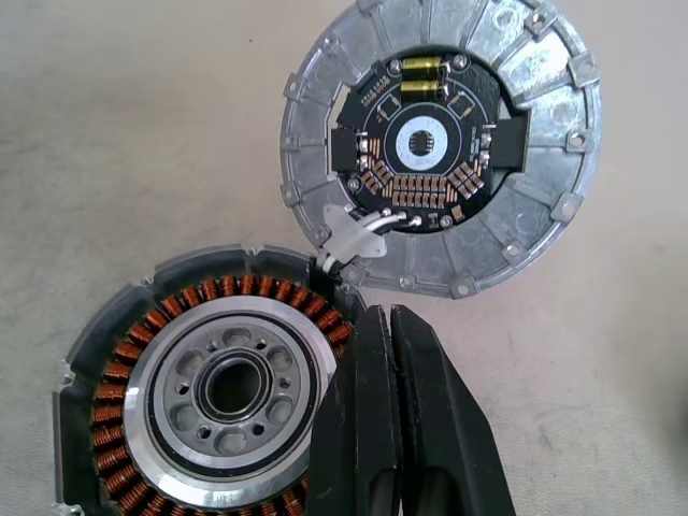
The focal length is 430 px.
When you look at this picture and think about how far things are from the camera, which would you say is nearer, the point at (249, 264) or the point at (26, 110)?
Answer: The point at (249, 264)
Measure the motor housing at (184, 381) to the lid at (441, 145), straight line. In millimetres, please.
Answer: 92 mm
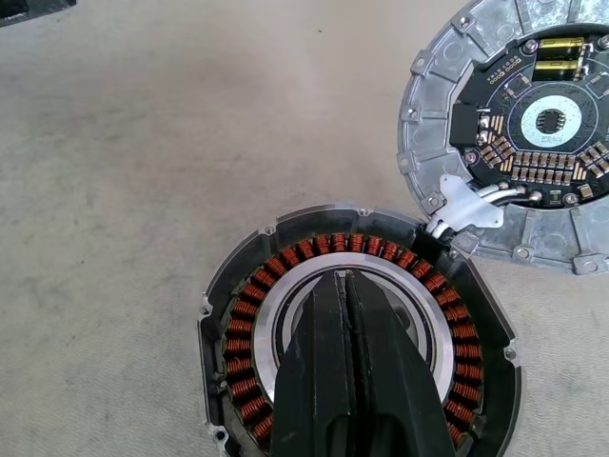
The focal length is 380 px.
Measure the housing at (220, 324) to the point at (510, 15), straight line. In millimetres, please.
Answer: 120 mm
